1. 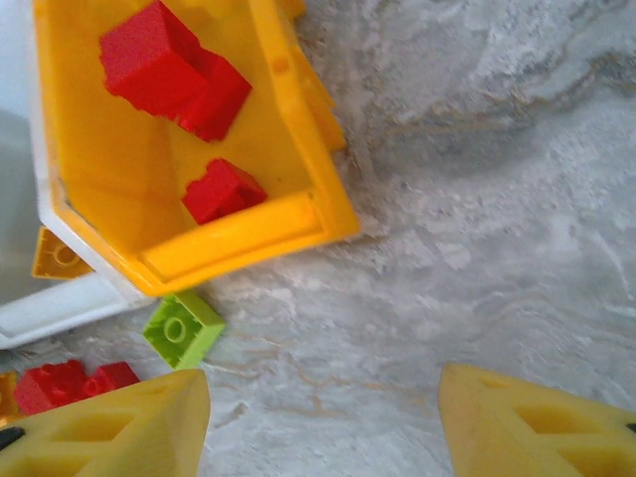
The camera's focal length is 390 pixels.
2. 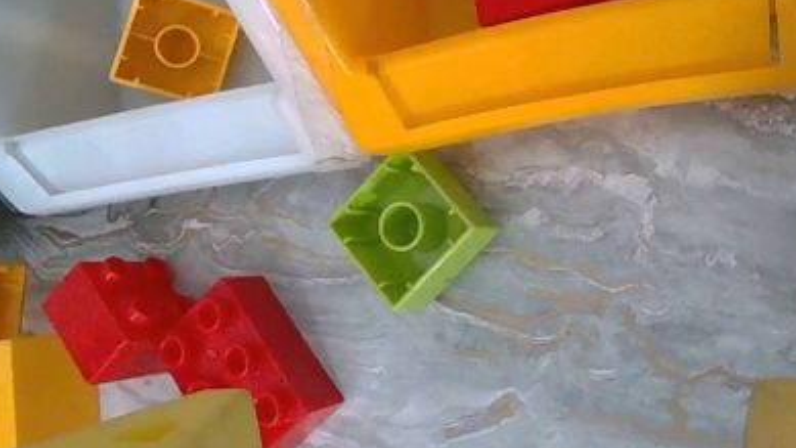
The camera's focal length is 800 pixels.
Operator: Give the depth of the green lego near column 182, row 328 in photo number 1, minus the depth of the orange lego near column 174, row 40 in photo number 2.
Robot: -3 centimetres.
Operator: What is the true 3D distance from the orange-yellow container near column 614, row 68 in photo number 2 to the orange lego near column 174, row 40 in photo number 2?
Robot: ~14 centimetres.
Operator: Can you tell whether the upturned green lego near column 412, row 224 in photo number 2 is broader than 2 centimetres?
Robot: Yes.
